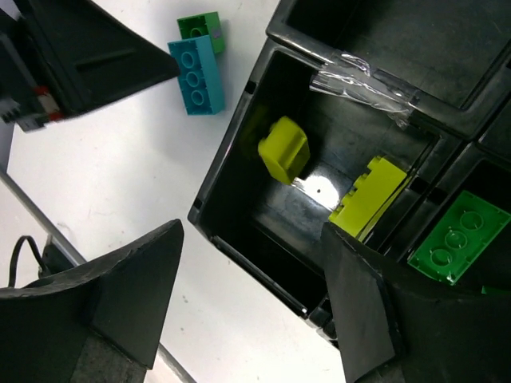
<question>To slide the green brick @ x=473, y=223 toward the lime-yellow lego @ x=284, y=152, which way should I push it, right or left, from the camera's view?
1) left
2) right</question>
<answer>1</answer>
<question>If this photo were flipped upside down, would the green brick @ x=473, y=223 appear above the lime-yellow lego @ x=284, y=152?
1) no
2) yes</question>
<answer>2</answer>
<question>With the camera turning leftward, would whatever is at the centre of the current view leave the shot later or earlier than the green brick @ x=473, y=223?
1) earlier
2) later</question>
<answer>2</answer>
